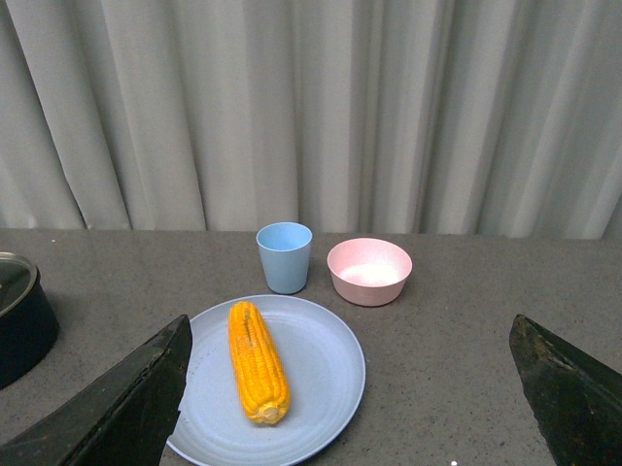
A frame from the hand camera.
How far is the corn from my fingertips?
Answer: Roughly 11.7 inches
